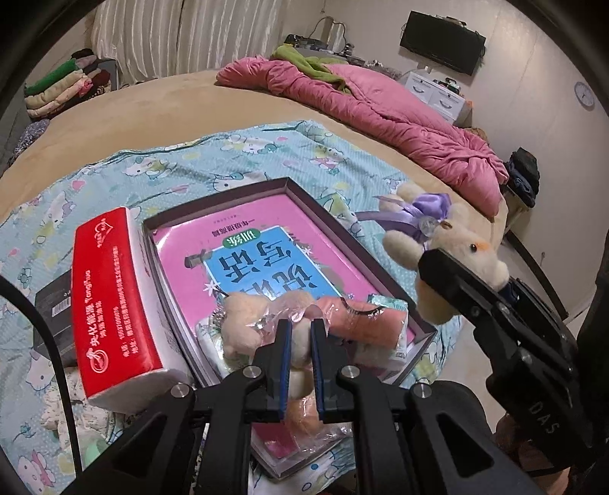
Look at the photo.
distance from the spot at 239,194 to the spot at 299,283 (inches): 6.1
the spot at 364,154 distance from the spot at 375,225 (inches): 9.4
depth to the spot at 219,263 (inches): 10.1
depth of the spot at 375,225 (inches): 14.4
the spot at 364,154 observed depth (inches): 19.6
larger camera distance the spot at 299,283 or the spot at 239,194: spot at 239,194
